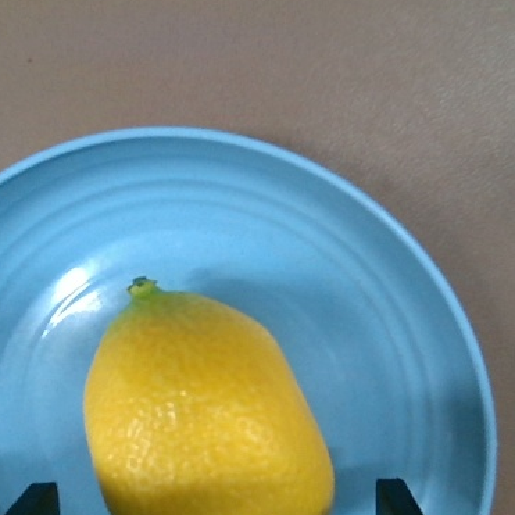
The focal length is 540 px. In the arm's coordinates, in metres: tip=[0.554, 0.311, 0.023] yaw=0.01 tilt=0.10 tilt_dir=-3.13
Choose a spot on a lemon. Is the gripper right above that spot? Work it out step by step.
Lemon: at (213, 464)
Going straight down, the gripper lands at: (219, 487)
Offset right in the picture ≈ 0.005 m
Offset up in the picture ≈ 0.025 m
Picture right, in the arm's axes = (cos(yaw), sin(yaw)) = (cos(0.01), sin(0.01)) = (1.000, 0.010)
Picture up, in the arm's axes = (-sin(yaw), cos(yaw)) = (-0.010, 1.000)
Move = offset right × picture right + offset up × picture up = 0.005 × (1.000, 0.010) + 0.025 × (-0.010, 1.000) = (0.005, 0.025) m
New position = tip + move = (0.554, 0.311) + (0.005, 0.025) = (0.559, 0.336) m
Length of the move = √(0.005² + 0.025²) = 0.025 m
Lined up (within 0.02 m)? 0.025 ≥ 0.02, so no
